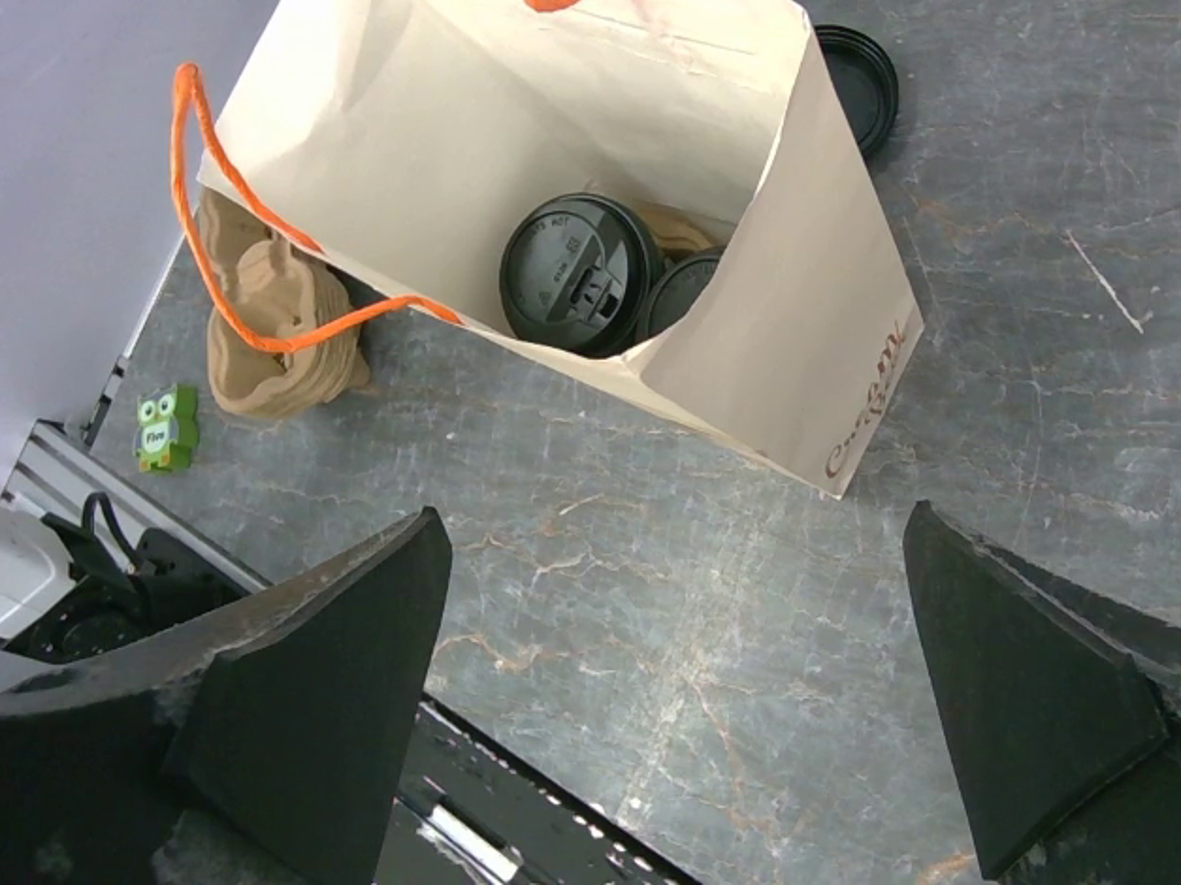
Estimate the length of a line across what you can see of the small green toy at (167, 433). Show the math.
Real size: about 6.8 cm
Opposite edges: (167, 390), (167, 471)
Apparent size = 471 - 390 = 81 px
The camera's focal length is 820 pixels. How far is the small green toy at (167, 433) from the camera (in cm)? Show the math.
Distance = focal length * real size / apparent size = 820 * 6.8 / 81 = 68.8 cm
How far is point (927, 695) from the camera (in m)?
0.425
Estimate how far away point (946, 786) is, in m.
0.414
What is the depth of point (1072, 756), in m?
0.087
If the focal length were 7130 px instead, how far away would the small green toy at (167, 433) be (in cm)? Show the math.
Distance = focal length * real size / apparent size = 7130 * 6.8 / 81 = 598.6 cm
